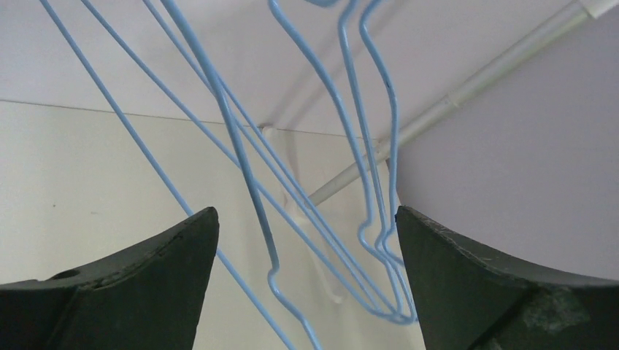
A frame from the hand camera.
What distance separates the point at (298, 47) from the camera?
About 48.4 cm.
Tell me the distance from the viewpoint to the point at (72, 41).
About 38.8 cm.
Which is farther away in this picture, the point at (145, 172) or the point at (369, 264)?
The point at (369, 264).
